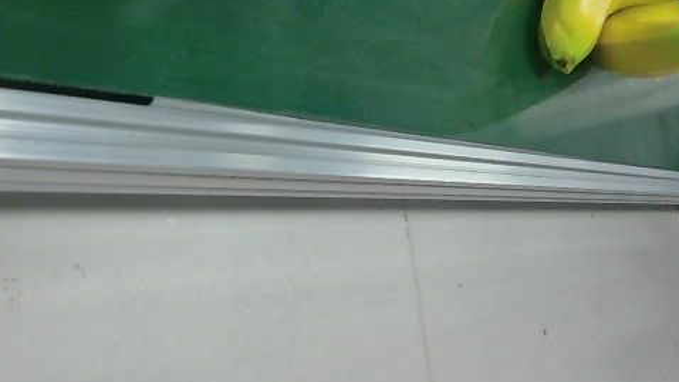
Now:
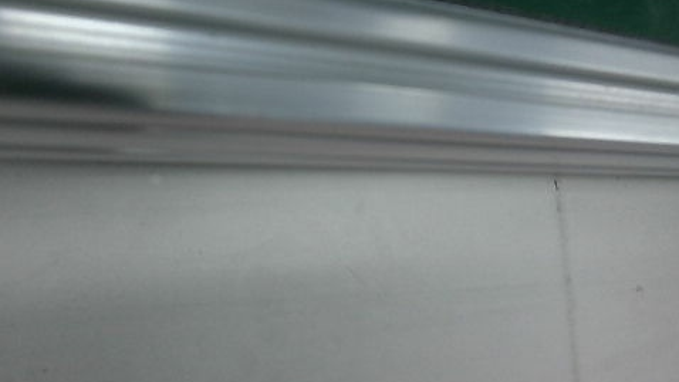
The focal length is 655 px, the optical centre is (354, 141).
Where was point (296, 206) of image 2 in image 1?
[253, 236]
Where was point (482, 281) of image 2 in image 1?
[365, 283]
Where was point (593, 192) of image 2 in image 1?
[428, 221]
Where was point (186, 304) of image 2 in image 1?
[194, 301]
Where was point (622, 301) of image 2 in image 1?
[450, 294]
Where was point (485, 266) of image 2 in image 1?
[366, 272]
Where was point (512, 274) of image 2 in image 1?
[383, 277]
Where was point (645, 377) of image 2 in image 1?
[467, 344]
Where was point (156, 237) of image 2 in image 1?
[174, 258]
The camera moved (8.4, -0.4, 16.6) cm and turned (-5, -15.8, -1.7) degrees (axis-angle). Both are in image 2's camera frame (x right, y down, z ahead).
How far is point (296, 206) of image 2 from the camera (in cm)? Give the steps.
Same point in image 1: (253, 236)
Lens distortion: small
With the camera's turn undone = (253, 236) rotated by (5, 15.8, 1.7) degrees = (433, 177)
Shift in x = 433 - 296 = 137 px
Pixels from centre = 433 - 354 = 79 px
Depth = (focal length × move right - pixels from centre × move ahead) / shift = (655 × 8.4 - 79 × 16.6) / 137 = (5502 - 1311.4) / 137 = 4190.6 / 137 = 30.6 cm
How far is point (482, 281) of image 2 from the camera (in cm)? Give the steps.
Same point in image 1: (365, 283)
Lens distortion: small
With the camera's turn undone = (365, 283) rotated by (5, 15.8, 1.7) degrees = (546, 232)
Shift in x = 546 - 482 = 64 px
Pixels from centre = 546 - 354 = 192 px
Depth = (focal length × move right - pixels from centre × move ahead) / shift = (655 × 8.4 - 192 × 16.6) / 64 = (5502 - 3187.2) / 64 = 2314.8 / 64 = 36.2 cm
